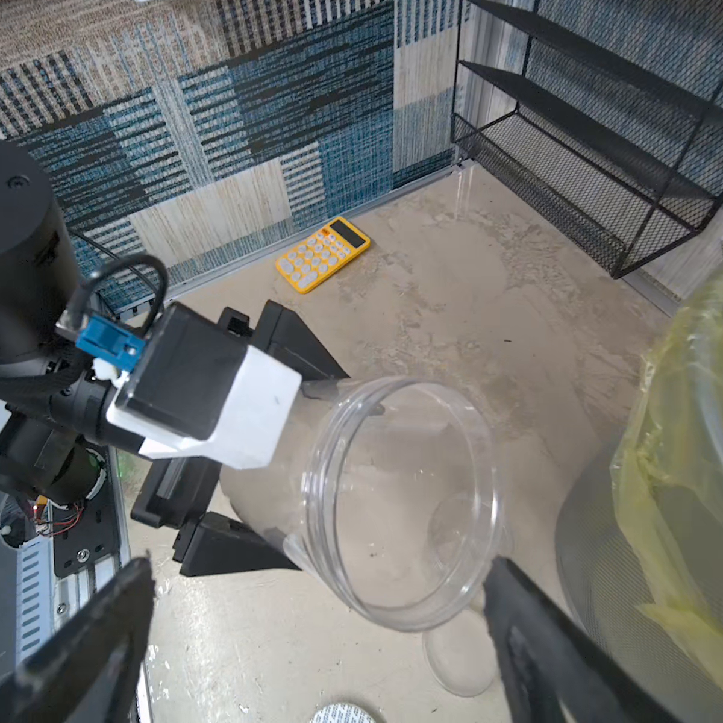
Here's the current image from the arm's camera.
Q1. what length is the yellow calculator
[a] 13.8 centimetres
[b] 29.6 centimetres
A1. a

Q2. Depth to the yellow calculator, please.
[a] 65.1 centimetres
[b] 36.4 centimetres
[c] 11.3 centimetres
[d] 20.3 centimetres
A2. a

